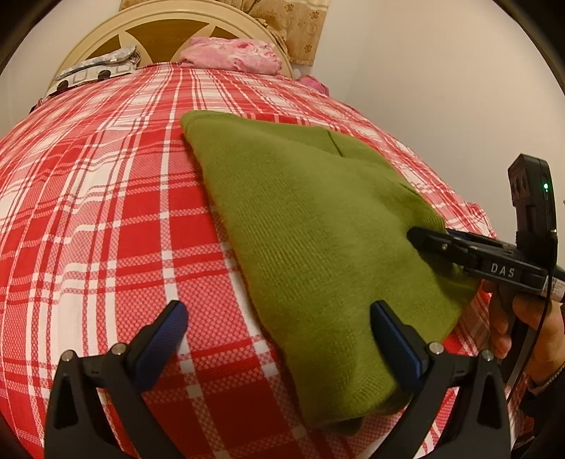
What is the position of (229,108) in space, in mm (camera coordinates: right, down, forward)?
(-87, -245, 337)

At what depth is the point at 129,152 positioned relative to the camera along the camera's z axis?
7.68 inches

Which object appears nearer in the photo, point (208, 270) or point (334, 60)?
point (208, 270)

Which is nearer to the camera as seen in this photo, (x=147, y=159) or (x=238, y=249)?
(x=238, y=249)

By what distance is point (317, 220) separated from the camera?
116 mm

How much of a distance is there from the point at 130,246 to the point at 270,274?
104 millimetres

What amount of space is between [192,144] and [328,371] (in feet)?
0.689

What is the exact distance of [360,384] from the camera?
7.4 cm

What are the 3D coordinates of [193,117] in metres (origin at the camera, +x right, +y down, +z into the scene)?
(-0.094, -0.141, 0.202)

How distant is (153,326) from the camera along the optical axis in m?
0.079

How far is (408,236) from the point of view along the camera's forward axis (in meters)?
0.165

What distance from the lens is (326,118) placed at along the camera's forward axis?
0.447m

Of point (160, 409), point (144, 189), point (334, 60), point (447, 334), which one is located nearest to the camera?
point (160, 409)

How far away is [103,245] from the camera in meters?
0.121

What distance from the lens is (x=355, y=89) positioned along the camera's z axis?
1551 mm

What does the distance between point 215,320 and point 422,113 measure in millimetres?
1745

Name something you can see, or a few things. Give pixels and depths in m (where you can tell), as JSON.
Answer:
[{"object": "garment", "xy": [317, 226], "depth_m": 0.114}, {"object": "beige curtain", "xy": [292, 28]}, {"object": "red-and-white plaid bedspread", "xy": [105, 211], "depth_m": 0.141}]

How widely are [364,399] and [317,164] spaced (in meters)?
0.159
